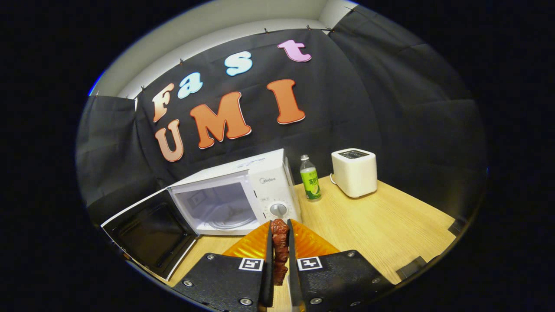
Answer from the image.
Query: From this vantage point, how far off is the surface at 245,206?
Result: 19.4 inches from the camera.
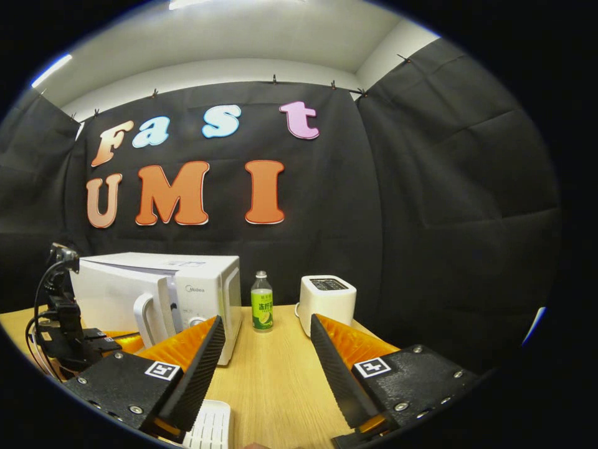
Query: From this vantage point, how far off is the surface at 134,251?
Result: 23.8 inches from the camera.
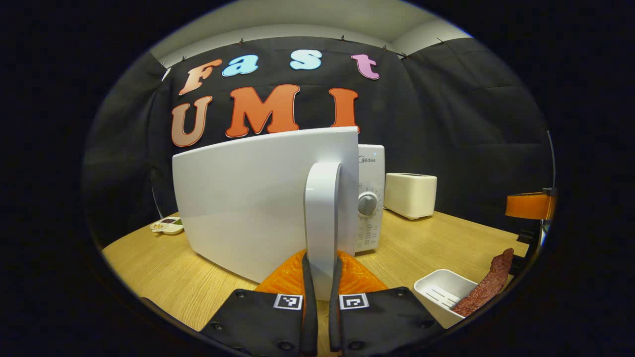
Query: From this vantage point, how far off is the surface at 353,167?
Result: 5.0 inches from the camera.
